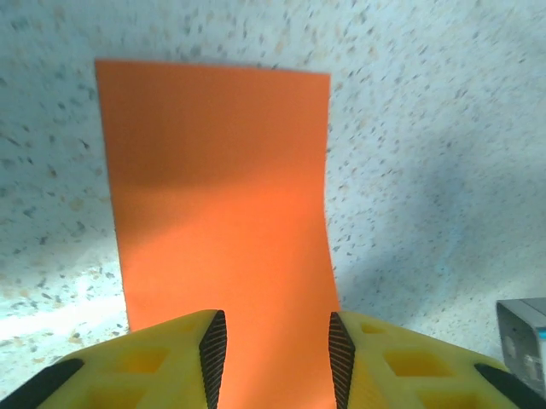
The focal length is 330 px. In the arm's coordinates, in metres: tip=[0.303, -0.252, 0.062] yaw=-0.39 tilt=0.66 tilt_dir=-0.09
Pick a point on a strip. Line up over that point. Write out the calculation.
Strip: at (217, 205)
Spot straight below the gripper: (200, 258)
Offset right in the picture ≈ 0.009 m
Offset up in the picture ≈ 0.020 m
Picture right, in the arm's axes = (cos(yaw), sin(yaw)) = (cos(-0.39), sin(-0.39)) = (0.925, -0.380)
Picture up, in the arm's axes = (-sin(yaw), cos(yaw)) = (0.380, 0.925)
Move = offset right × picture right + offset up × picture up = 0.009 × (0.925, -0.380) + 0.020 × (0.380, 0.925) = (0.016, 0.015) m
New position = tip + move = (0.303, -0.252) + (0.016, 0.015) = (0.319, -0.237) m
Length of the move = √(0.016² + 0.015²) = 0.022 m
Already lined up (within 0.02 m)? 0.022 ≥ 0.02, so no
